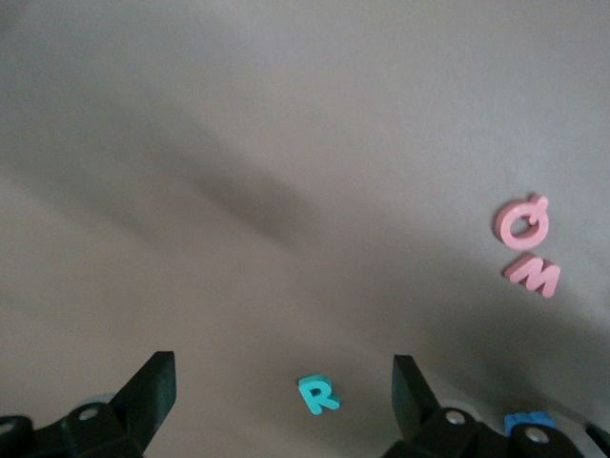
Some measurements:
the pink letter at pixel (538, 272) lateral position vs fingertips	Right: 17.2 centimetres
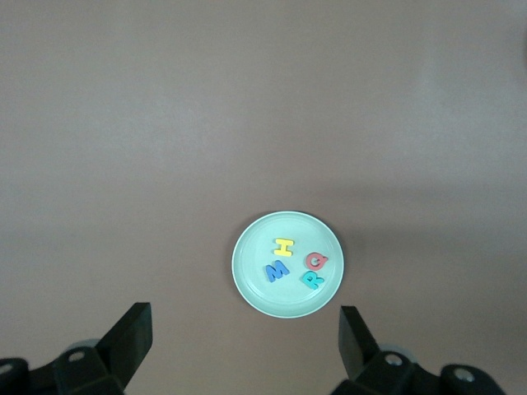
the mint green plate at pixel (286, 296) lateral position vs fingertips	Right: 4.7 centimetres
